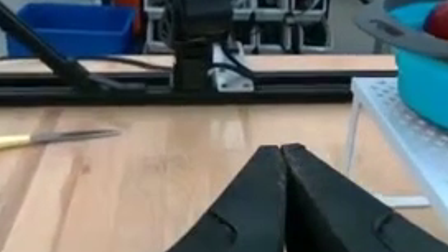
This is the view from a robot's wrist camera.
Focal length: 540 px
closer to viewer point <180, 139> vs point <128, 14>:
Point <180, 139>.
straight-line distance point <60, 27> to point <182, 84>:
1.971 m.
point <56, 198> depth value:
0.538 m.
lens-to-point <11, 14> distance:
0.652 m.
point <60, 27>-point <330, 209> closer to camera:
Point <330, 209>.
